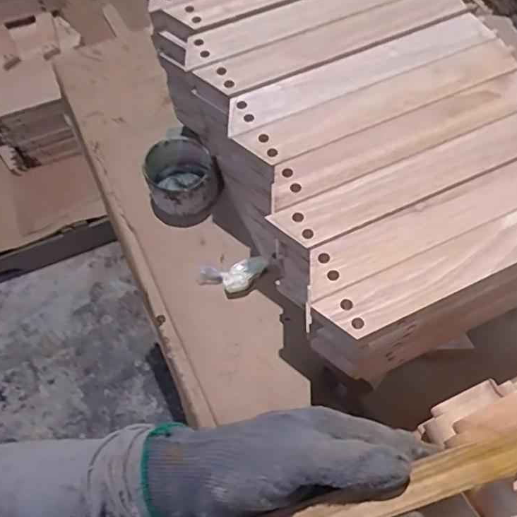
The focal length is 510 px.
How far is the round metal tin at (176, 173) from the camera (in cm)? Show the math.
Opposite edges: (181, 135), (181, 220)
Real size ≈ 10.5 cm
Apparent size = 220 - 135 = 85 px
Depth = focal length * real size / apparent size = 510 * 10.5 / 85 = 63.0 cm
